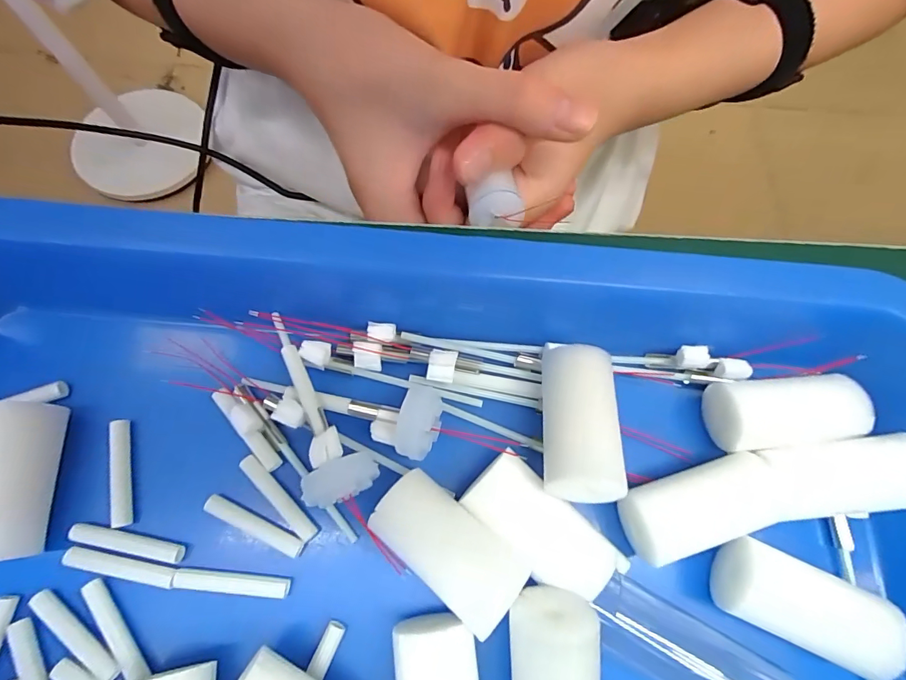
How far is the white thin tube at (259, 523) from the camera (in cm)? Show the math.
Edges: (206, 500), (302, 551)
True size ≈ 3.0 cm
Size in the image = √((302 - 206)² + (551 - 500)²) = 109 px
Focal length ≈ 450 px
Depth = focal length × true size / size in the image = 450 × 3.0 / 109 = 12.4 cm
